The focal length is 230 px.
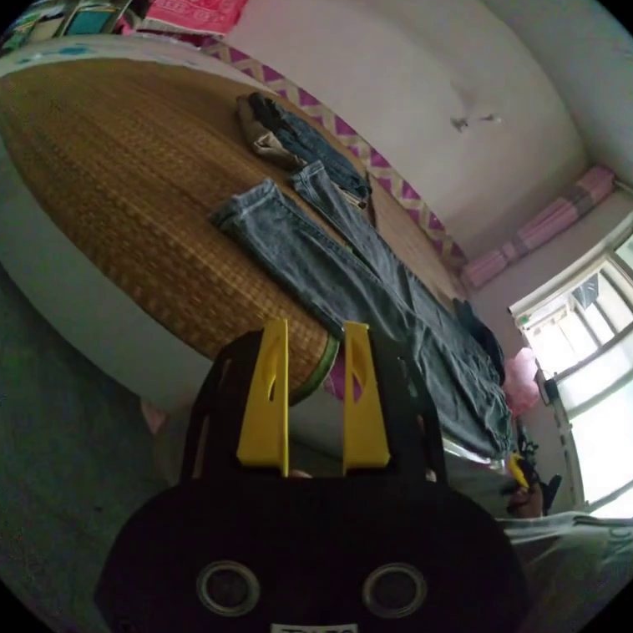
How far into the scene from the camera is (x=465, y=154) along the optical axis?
164.7 centimetres

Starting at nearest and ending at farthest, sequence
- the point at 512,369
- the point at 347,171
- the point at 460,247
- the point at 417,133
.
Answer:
1. the point at 347,171
2. the point at 512,369
3. the point at 417,133
4. the point at 460,247

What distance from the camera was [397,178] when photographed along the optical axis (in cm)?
196.1

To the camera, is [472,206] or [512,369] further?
[472,206]

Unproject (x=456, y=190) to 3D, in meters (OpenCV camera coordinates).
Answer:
(1.391, -1.261, 1.910)

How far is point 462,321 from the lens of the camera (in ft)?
3.383

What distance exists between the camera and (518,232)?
180.7 centimetres

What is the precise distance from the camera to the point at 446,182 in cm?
188.2

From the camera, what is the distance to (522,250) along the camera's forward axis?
5.862 ft

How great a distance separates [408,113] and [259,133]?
2023mm

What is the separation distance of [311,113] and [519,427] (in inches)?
115.61

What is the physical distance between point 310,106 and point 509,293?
99.87 inches

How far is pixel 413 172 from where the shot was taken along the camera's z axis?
1.892 m

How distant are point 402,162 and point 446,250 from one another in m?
1.093

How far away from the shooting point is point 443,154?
1.706 m

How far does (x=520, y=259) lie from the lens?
182.6 cm

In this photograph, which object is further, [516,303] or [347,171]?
[516,303]

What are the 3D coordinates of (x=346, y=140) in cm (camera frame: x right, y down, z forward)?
(26.2, -159.6, 178.4)

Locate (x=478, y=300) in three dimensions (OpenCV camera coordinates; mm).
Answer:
(1681, -173, 2090)

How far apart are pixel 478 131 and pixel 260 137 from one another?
2.354m

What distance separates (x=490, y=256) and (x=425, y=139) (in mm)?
1338

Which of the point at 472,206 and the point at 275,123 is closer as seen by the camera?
the point at 275,123

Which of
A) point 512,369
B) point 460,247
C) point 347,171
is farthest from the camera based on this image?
point 460,247
